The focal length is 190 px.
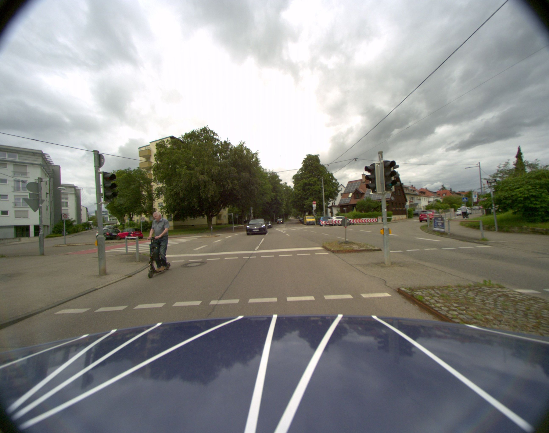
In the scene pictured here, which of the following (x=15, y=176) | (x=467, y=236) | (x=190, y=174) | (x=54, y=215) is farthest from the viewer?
(x=54, y=215)

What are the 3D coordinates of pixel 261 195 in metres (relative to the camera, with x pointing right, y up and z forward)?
(-2.93, 4.96, 41.37)

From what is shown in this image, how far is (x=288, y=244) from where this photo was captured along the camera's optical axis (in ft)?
37.7

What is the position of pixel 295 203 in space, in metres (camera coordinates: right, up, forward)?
(5.42, 4.15, 51.66)

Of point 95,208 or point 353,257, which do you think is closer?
point 95,208

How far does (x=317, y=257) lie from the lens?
792cm

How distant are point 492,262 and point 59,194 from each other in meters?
79.2

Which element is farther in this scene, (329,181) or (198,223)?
(329,181)

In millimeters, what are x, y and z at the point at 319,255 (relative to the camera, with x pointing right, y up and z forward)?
(1868, -1565, 8254)

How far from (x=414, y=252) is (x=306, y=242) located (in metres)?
5.60

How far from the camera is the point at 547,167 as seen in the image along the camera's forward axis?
2287cm

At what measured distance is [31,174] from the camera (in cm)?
3675

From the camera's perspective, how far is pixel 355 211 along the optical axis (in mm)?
36760

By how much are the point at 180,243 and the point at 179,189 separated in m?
14.7

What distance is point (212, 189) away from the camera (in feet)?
88.5

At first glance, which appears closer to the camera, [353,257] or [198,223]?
[353,257]

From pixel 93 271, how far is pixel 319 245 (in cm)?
976

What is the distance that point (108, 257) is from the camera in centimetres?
965

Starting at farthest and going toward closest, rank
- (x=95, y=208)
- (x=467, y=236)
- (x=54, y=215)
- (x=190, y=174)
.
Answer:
(x=54, y=215) → (x=190, y=174) → (x=467, y=236) → (x=95, y=208)

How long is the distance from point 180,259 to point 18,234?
5161cm

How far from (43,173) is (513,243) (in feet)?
213

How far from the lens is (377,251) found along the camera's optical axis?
864cm

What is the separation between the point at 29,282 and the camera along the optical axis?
569 centimetres
